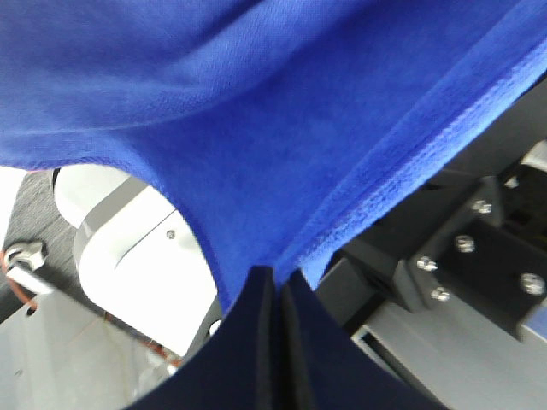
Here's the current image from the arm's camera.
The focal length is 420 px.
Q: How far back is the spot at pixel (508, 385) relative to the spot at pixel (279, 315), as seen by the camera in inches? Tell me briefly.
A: About 7.9 in further away.
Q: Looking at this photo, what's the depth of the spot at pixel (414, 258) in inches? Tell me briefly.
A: Roughly 10.0 in from the viewpoint.
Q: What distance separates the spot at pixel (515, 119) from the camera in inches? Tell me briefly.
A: 13.4 in from the camera.
